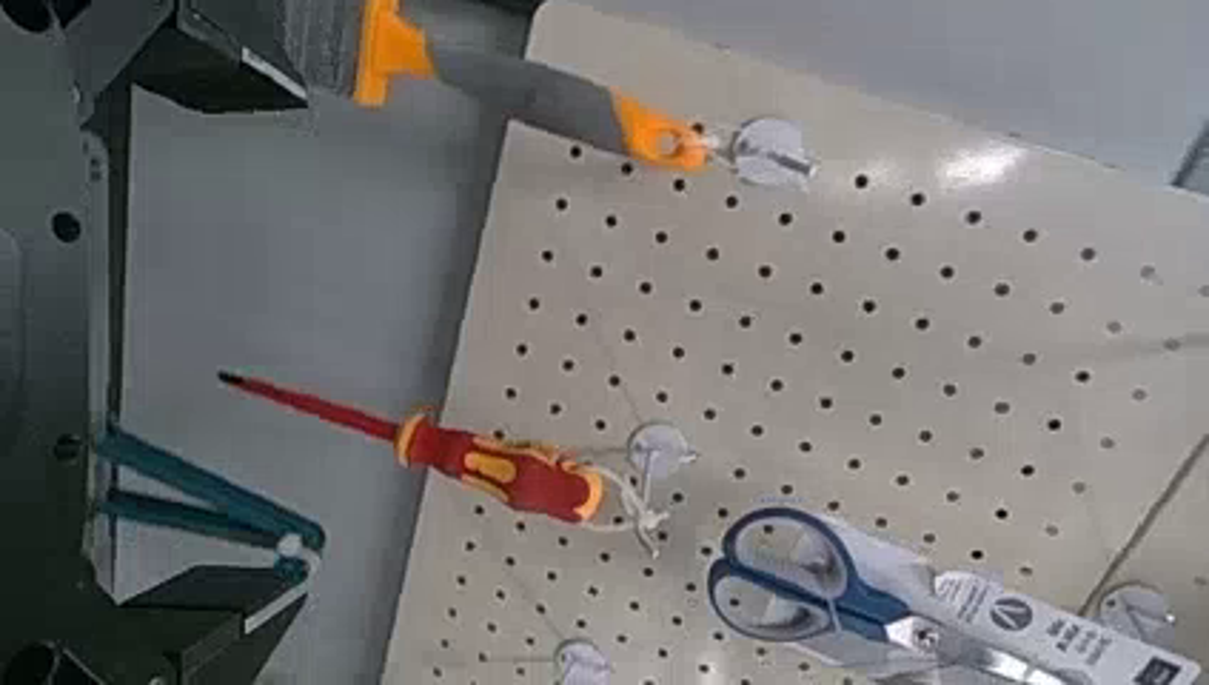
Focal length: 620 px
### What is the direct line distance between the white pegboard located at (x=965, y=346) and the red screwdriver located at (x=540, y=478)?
231 millimetres

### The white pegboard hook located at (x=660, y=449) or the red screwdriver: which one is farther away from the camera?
The white pegboard hook

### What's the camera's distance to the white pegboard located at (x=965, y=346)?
325 millimetres

